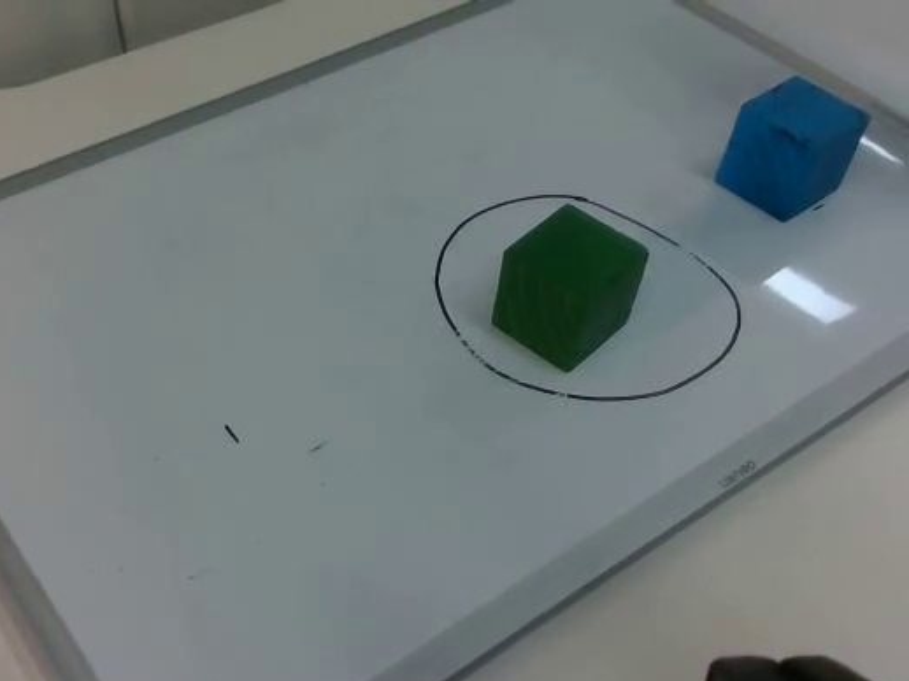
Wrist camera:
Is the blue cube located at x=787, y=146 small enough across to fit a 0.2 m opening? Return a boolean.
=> true
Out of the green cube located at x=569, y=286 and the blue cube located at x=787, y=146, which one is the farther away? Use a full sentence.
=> Checking the green cube located at x=569, y=286 against the blue cube located at x=787, y=146, the farther from the camera turns out to be the blue cube.
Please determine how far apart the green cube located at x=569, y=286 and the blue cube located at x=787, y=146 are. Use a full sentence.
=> The straight-line distance between the green cube located at x=569, y=286 and the blue cube located at x=787, y=146 is 17.4 cm.
